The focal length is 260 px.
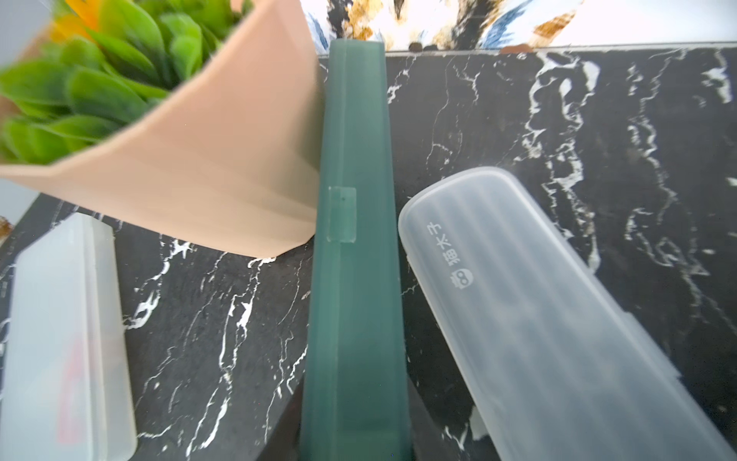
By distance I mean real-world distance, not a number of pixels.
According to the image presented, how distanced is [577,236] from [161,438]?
0.884ft

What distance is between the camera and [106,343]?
170mm

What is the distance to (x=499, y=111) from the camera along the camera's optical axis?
194 mm

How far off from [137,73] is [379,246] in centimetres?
9.0

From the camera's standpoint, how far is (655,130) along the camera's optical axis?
16.2 centimetres

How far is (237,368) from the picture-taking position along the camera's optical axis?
0.161 meters

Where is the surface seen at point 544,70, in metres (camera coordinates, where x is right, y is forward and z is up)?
(0.145, 0.200, 0.118)

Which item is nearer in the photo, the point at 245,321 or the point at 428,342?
the point at 428,342

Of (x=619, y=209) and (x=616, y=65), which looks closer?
(x=619, y=209)

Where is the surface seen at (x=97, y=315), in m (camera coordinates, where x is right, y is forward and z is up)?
(-0.181, 0.180, -0.054)

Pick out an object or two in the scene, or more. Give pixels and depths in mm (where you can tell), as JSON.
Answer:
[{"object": "dark green pencil case", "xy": [355, 256]}, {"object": "peach pot", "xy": [223, 167], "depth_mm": 83}]

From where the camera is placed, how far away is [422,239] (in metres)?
0.160

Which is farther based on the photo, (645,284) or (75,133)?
(645,284)

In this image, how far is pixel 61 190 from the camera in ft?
0.238

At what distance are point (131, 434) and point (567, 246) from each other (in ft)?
0.897

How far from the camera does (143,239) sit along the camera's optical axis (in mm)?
221

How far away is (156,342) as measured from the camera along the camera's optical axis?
7.09 inches

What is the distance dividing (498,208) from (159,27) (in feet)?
0.565
